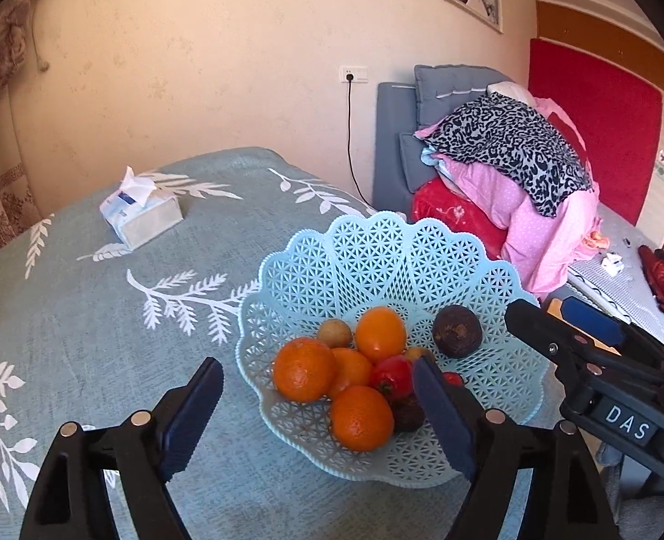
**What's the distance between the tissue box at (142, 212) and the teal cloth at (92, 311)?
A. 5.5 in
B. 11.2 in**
A. 5.5 in

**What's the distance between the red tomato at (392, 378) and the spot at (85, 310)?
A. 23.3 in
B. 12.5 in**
B. 12.5 in

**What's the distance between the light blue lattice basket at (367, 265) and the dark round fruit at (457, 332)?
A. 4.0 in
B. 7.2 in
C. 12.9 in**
A. 4.0 in

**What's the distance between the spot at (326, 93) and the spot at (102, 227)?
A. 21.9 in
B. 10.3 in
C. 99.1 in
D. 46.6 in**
D. 46.6 in

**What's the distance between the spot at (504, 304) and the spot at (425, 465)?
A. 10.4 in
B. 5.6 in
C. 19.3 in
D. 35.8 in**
B. 5.6 in

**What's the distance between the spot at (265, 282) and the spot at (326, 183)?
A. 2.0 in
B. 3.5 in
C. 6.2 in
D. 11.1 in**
D. 11.1 in

